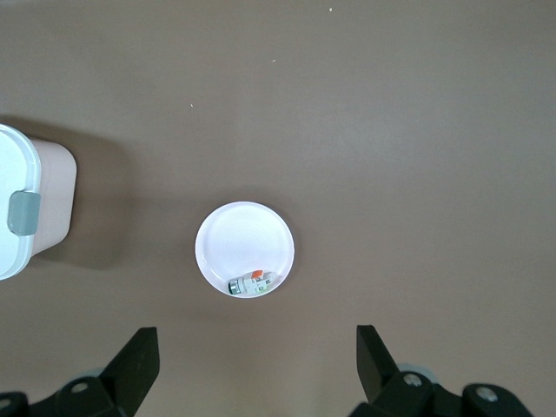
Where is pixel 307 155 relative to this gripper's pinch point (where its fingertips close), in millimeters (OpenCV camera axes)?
(60, -157, 446)

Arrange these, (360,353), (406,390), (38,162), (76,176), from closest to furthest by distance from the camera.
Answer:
(406,390)
(360,353)
(38,162)
(76,176)

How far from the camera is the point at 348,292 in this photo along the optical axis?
644 mm

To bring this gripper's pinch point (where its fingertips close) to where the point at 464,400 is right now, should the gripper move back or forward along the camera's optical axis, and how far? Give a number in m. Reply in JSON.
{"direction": "back", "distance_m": 0.066}

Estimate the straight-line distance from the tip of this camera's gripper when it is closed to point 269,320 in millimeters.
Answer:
520

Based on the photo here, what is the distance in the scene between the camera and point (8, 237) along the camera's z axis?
19.31 inches

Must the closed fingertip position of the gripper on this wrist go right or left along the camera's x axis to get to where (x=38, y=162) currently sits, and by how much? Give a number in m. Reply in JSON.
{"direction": "left", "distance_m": 0.343}

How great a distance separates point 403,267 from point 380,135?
250mm

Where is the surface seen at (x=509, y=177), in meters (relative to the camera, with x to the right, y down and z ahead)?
(0.413, -0.058, 0.600)

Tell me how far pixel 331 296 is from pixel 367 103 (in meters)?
0.363

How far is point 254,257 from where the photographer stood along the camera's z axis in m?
0.640

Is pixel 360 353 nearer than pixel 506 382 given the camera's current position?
Yes

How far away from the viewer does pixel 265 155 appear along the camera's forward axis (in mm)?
613

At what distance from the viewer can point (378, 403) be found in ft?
0.300

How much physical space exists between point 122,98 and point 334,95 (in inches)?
15.04

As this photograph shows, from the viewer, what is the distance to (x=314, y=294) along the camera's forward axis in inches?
25.52

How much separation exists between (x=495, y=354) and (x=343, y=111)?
55.3 cm

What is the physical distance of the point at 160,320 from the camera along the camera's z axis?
0.670 metres

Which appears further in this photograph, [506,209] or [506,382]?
[506,382]

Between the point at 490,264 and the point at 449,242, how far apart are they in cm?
8.9

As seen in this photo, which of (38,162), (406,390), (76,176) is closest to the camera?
(406,390)

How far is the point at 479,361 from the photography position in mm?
654

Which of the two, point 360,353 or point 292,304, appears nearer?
point 360,353

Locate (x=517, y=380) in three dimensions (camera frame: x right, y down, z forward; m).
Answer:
(0.467, 0.335, 0.655)

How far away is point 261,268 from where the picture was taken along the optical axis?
0.643 metres

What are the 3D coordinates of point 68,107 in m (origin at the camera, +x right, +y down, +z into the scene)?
(-0.392, -0.190, 0.615)

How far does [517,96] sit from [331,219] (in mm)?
386
